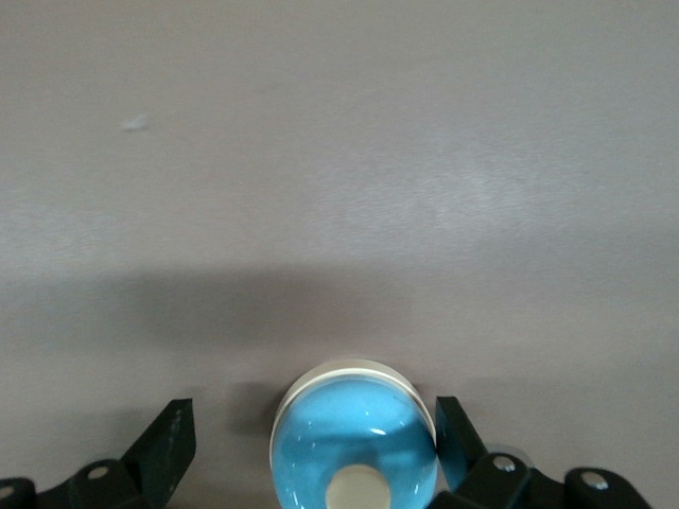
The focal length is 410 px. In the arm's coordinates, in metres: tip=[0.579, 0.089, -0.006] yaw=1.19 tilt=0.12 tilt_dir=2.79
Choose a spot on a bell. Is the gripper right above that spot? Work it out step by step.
Bell: at (353, 441)
Going straight down, the gripper lands at: (314, 405)
Gap right in the image ≈ 0.014 m
Gap up in the image ≈ 0.001 m
Image right, in the arm's axes = (cos(yaw), sin(yaw)) = (cos(1.19), sin(1.19)) = (0.372, 0.928)
Image up, in the arm's axes = (-sin(yaw), cos(yaw)) = (-0.928, 0.372)
Move = gap right × image right + gap up × image up = 0.014 × (0.372, 0.928) + 0.001 × (-0.928, 0.372) = (0.004, 0.013) m
New position = tip + move = (0.579, 0.089) + (0.004, 0.013) = (0.583, 0.102) m
Distance to move = √(0.004² + 0.013²) = 0.014 m
Lined up (within 0.02 m)? 0.014 < 0.02, so yes
